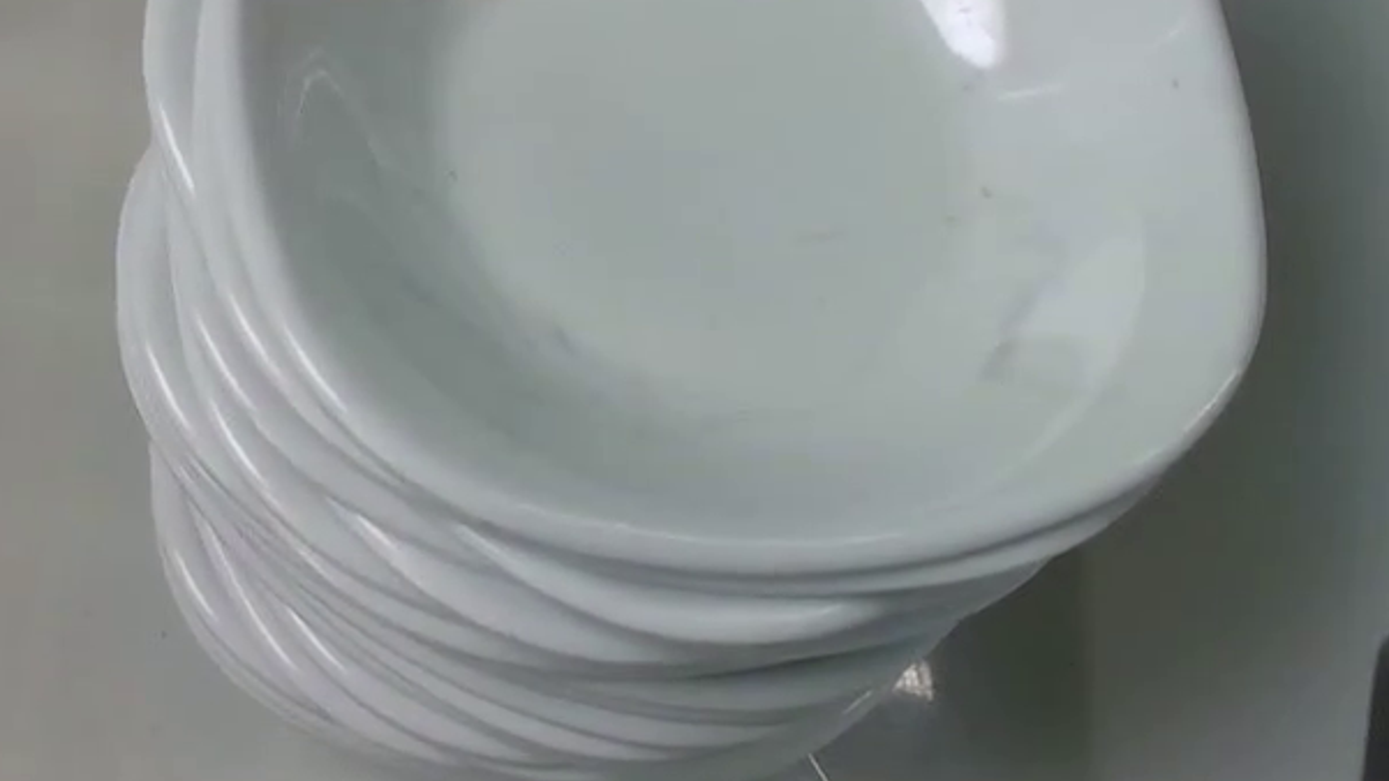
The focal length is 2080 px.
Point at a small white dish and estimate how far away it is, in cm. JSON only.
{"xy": [803, 313], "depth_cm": 25.9}
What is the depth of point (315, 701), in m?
0.28
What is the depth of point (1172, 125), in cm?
26.3
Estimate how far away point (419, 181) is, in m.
0.25
